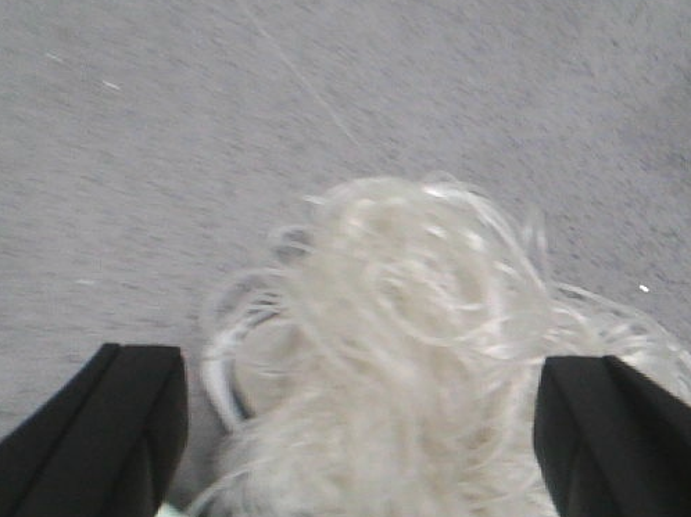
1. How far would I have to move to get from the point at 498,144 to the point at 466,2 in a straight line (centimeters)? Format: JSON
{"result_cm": 12}
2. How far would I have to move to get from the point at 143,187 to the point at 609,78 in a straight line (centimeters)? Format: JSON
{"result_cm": 29}
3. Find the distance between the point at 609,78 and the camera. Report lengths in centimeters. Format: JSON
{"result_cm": 42}
